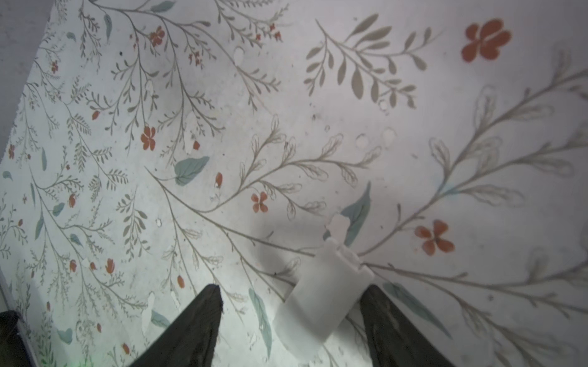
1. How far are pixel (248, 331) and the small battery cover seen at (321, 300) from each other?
54 millimetres.
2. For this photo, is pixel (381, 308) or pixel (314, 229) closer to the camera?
Pixel (381, 308).
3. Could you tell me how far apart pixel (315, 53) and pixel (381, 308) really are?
117 millimetres.
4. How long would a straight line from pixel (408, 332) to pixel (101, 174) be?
241 millimetres.
